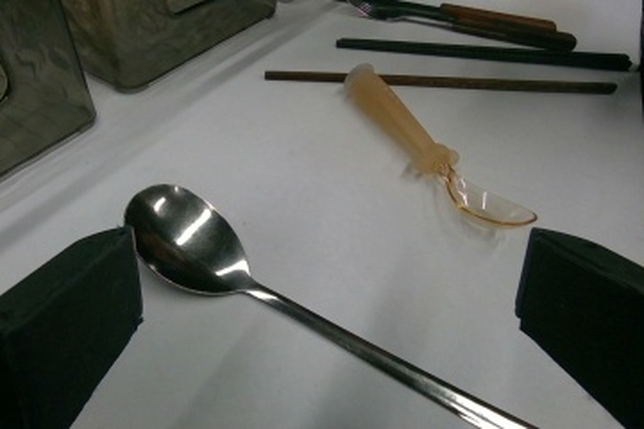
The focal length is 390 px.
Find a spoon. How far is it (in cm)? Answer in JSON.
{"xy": [489, 208], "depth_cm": 19.1}
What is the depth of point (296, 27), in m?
0.289
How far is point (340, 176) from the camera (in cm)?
19.3
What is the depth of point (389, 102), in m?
0.218
